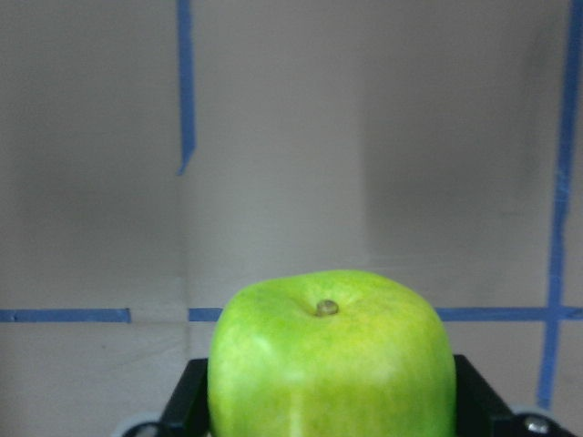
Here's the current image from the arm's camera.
Estimate how far from the lens point (239, 206) is.
=> 28.7 centimetres
Which one is farther, camera-wise: point (148, 331) or the yellow-green apple at (332, 356)?
=> Point (148, 331)
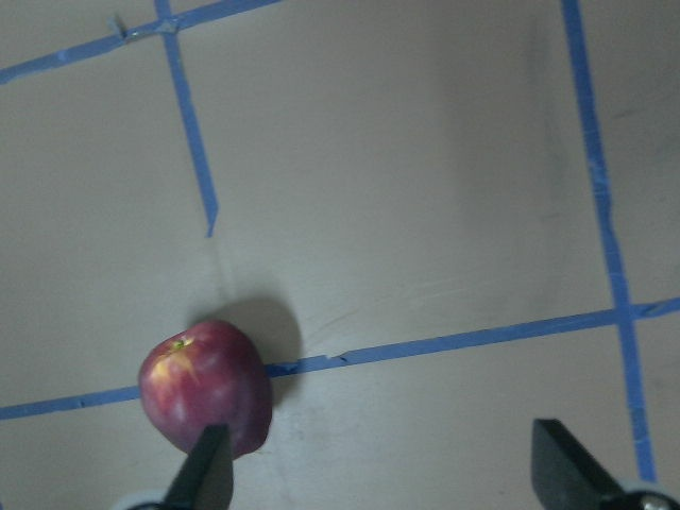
Estimate how far from the lens point (109, 91) is.
=> 32.7 centimetres
